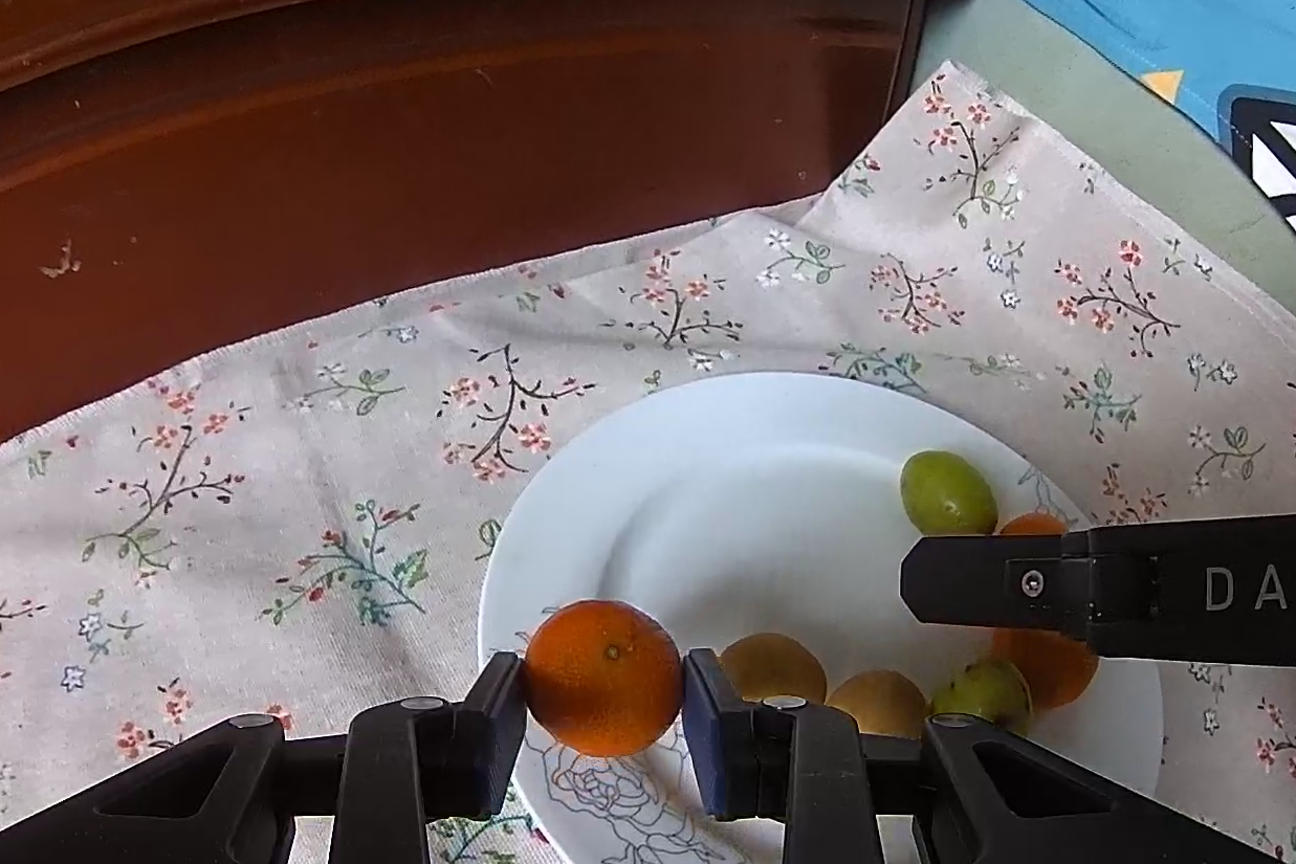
If the arm picks up the orange seen at 605,672 and sets it down on the fruit seen at 948,497, is its sideways motion in the image leftward?
no

If the orange seen at 605,672 tows the fruit seen at 948,497 behind it, which way is the pair heading in the image, left or right?
left

